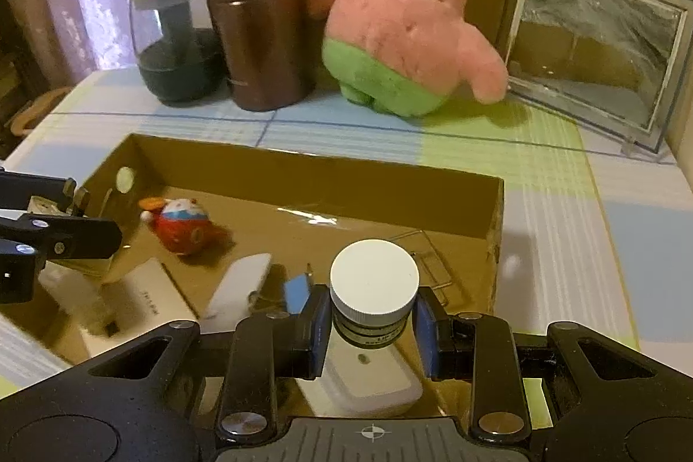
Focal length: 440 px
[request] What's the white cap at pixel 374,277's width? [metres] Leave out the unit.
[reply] 0.027
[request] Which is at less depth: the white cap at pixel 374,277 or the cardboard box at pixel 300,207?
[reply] white cap
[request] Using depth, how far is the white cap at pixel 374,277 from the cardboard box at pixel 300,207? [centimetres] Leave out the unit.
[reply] 24.2
